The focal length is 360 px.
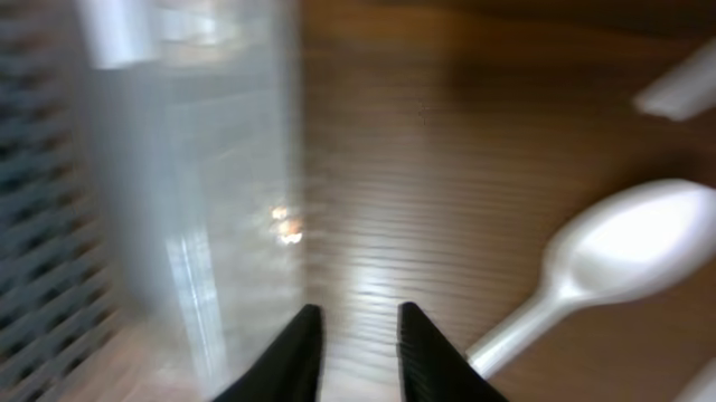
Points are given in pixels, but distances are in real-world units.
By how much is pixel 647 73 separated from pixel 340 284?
0.508 feet

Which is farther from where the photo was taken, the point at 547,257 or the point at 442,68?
the point at 547,257

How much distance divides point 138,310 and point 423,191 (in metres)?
0.175

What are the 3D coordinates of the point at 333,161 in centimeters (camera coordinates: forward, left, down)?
(16.2, 0.9, -1.7)

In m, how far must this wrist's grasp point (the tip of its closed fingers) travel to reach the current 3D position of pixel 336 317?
0.100

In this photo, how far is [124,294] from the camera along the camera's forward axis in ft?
0.667

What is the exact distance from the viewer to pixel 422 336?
0.236 ft

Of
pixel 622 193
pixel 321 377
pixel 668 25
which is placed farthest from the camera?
pixel 321 377

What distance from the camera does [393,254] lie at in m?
0.174

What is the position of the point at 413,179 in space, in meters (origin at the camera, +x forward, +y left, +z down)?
(0.160, -0.026, -0.009)

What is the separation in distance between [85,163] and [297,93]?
115 mm

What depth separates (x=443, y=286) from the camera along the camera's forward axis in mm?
176

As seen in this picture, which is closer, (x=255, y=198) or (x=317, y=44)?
(x=317, y=44)

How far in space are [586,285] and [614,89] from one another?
0.282ft

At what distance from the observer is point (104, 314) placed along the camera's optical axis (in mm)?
210

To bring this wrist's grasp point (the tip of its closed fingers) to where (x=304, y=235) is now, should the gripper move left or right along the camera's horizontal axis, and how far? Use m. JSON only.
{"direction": "left", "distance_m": 0.024}

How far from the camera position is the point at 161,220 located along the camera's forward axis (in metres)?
0.183

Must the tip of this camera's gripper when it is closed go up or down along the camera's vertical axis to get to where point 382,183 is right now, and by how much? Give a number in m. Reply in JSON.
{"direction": "up", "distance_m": 0.042}

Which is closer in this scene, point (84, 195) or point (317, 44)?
point (317, 44)

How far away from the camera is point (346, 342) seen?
195mm

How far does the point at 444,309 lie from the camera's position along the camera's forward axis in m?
0.180

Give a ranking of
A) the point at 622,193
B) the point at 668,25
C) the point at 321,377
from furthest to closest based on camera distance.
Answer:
1. the point at 321,377
2. the point at 622,193
3. the point at 668,25

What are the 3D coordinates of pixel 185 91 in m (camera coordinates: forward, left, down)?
(0.159, 0.074, -0.048)

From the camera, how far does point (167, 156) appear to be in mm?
170

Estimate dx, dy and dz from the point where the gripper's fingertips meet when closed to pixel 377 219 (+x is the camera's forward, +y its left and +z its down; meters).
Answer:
(0.074, -0.011, -0.026)

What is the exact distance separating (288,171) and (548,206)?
0.115 meters

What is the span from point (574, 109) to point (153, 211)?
0.196 meters
